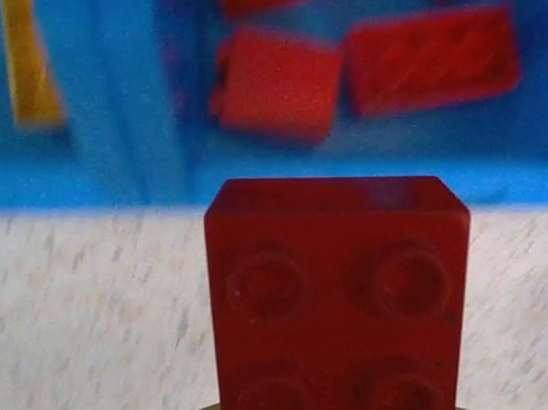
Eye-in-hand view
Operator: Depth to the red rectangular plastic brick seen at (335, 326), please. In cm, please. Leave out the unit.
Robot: 6.0
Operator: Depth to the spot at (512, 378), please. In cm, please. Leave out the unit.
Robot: 23.1
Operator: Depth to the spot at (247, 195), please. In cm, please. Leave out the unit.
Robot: 6.4
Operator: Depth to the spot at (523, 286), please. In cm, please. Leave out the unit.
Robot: 23.1
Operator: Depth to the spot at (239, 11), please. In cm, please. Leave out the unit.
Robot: 21.2
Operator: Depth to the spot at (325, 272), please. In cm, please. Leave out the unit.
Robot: 5.8
